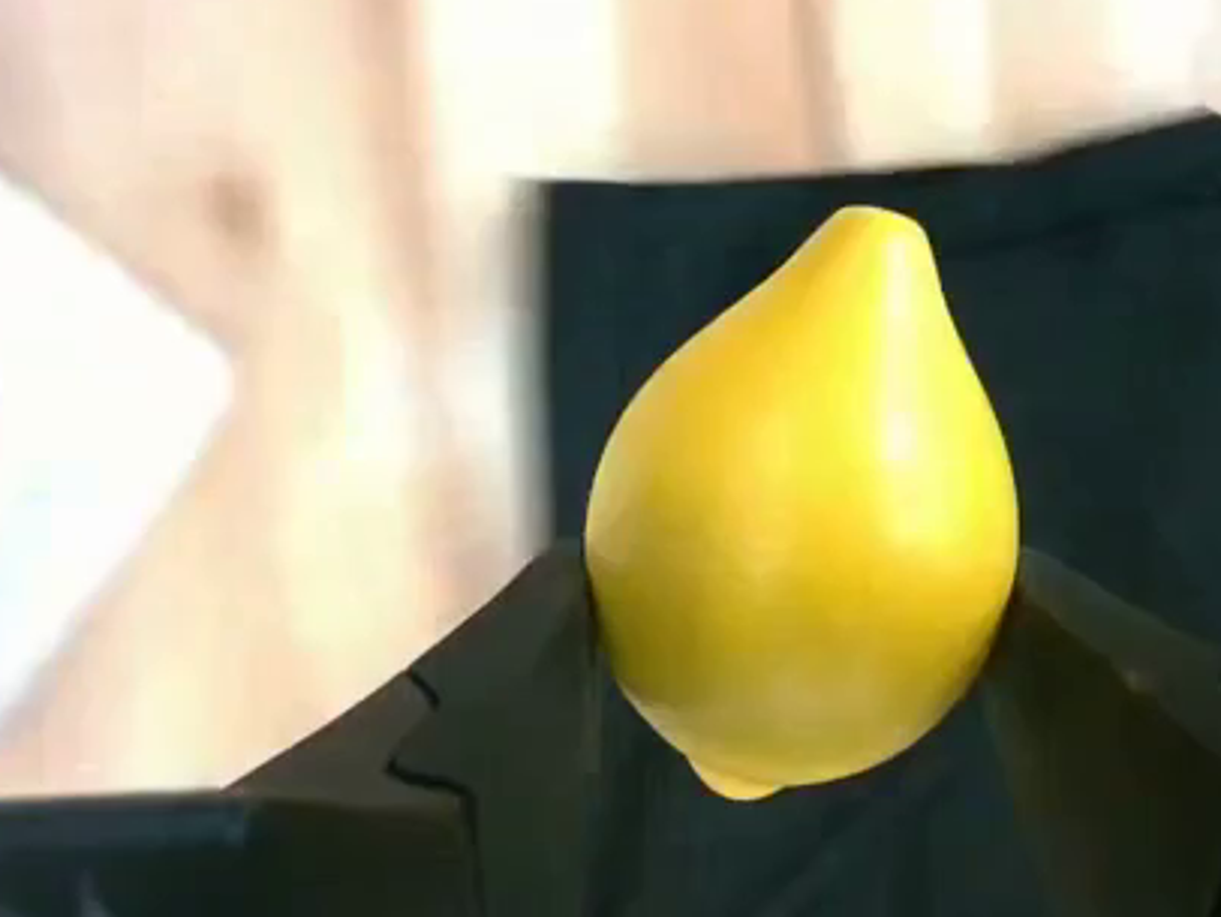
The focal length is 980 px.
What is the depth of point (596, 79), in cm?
22.7
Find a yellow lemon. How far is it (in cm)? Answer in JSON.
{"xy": [801, 518], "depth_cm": 8.0}
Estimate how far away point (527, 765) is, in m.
0.07
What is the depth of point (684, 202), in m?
0.21
